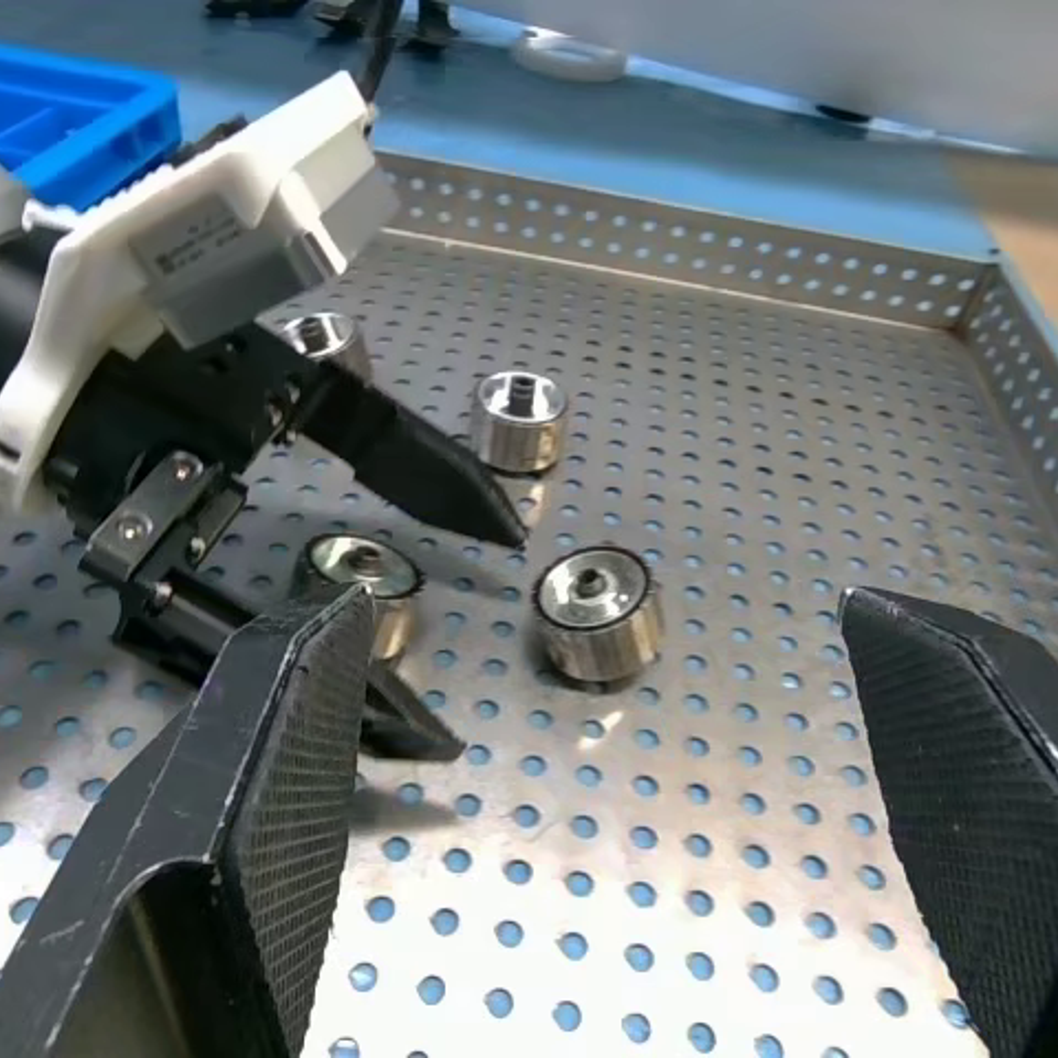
**Question:** Confirm or deny: the metal roller @ (x=596, y=600) is wider than 2 cm. Return a boolean.
**Answer:** true

**Question:** Looking at this photo, what's the depth of the metal roller @ (x=596, y=600)? (Unit: cm)
**Answer:** I'd estimate 24.5 cm.

**Question:** What distance is the blue tray @ (x=47, y=115) from the camera at? (Unit: cm)
**Answer:** The blue tray @ (x=47, y=115) sits about 41.7 cm away.

